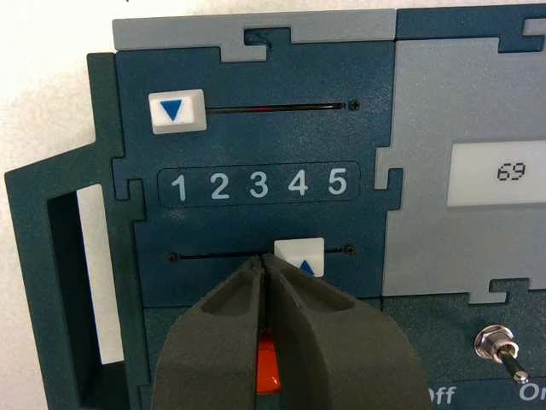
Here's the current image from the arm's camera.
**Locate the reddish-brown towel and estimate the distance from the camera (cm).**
I'd need a view that shows the reddish-brown towel, and this one doesn't.

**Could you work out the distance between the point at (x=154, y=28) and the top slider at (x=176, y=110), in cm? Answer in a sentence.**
Taking depth into account, the point at (x=154, y=28) and the top slider at (x=176, y=110) are 3.3 centimetres apart.

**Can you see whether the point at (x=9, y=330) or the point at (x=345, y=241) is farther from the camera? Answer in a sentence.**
Between the point at (x=9, y=330) and the point at (x=345, y=241), the more distant from the lens is the point at (x=9, y=330).

